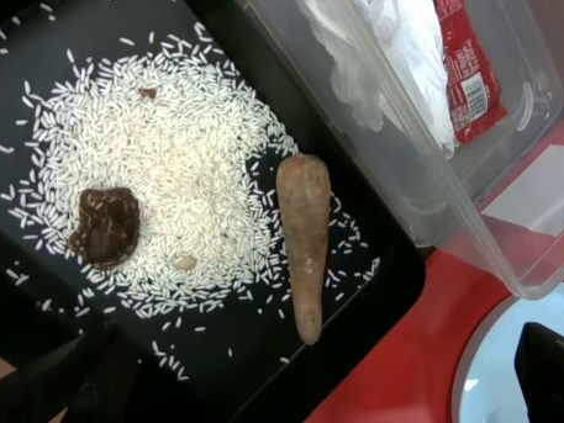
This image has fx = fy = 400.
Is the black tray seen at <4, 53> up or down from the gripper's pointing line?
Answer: up
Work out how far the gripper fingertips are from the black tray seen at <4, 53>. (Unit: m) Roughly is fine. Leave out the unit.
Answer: 0.21
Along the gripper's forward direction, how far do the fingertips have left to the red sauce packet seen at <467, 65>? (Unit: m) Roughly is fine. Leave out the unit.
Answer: 0.22
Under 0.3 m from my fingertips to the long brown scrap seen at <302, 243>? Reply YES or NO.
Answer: YES
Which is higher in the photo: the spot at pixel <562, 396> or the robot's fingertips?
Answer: the robot's fingertips
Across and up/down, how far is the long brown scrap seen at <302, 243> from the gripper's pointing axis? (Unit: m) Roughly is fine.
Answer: left: 0.01, down: 0.06
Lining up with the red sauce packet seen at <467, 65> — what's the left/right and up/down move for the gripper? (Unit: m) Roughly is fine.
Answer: right: 0.10, up: 0.04
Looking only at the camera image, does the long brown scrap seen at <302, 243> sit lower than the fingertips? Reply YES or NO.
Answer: NO
